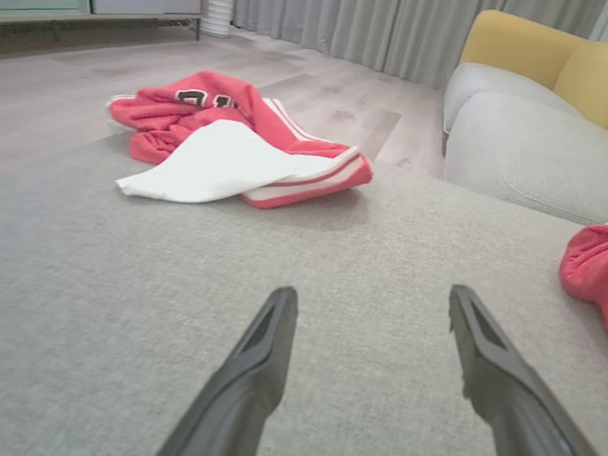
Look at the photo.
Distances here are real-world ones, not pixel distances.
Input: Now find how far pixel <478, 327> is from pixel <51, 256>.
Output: Somewhere around 23.1 centimeters.
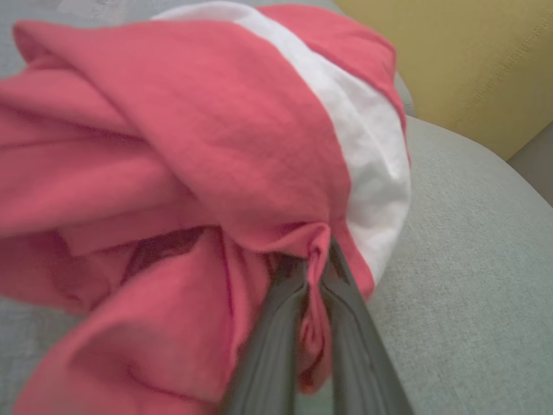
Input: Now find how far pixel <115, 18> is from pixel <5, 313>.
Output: Somewhere around 22.3 centimeters.
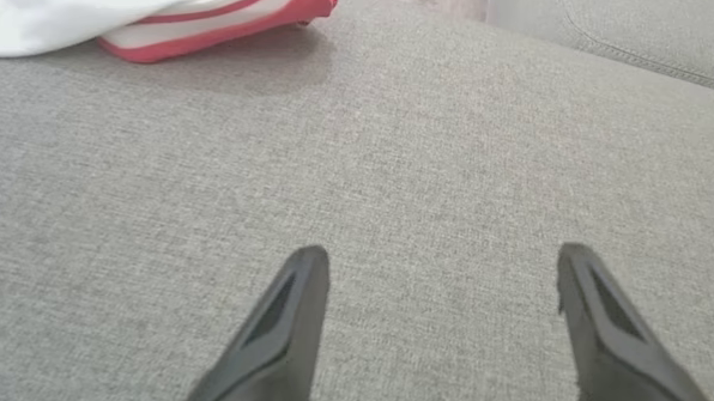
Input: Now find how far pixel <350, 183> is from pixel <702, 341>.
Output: Somewhere around 13.6 centimeters.
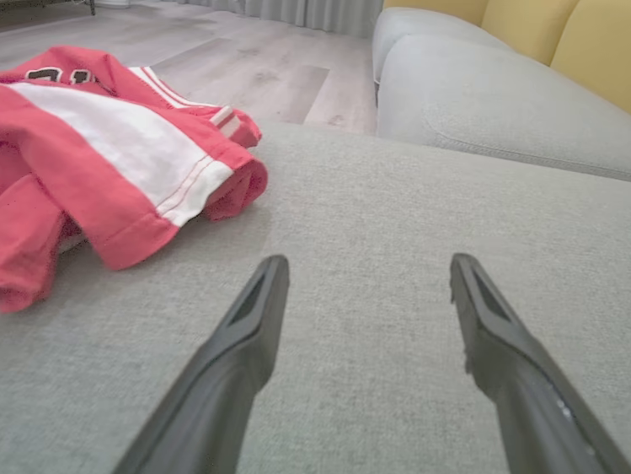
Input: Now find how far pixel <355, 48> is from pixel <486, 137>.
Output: Somewhere around 262.1 centimeters.
